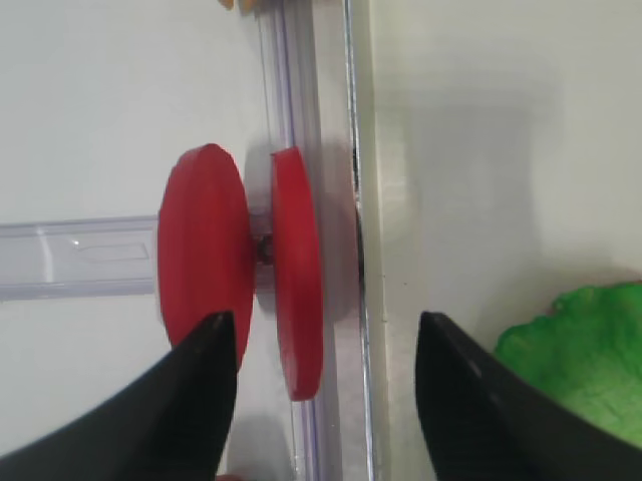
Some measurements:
<question>Work out how far the tray at (480, 150) is from the camera's viewpoint. In mm, please. No need to be exact.</question>
<answer>202 mm.</answer>
<question>What's the depth to point (211, 388) (mm)? No need to be exact.</question>
<answer>97 mm.</answer>
<question>Would point (420, 43) be more than 500 mm from the camera in this shot? Reply YES or NO.</question>
<answer>NO.</answer>
<question>Is the gap between the camera and the tomato slices at (207, 246) smaller than 300 mm? Reply YES or NO.</question>
<answer>YES.</answer>
<question>Estimate how far from the lens point (152, 395) is. In mm, please. No need to be exact.</question>
<answer>80 mm.</answer>
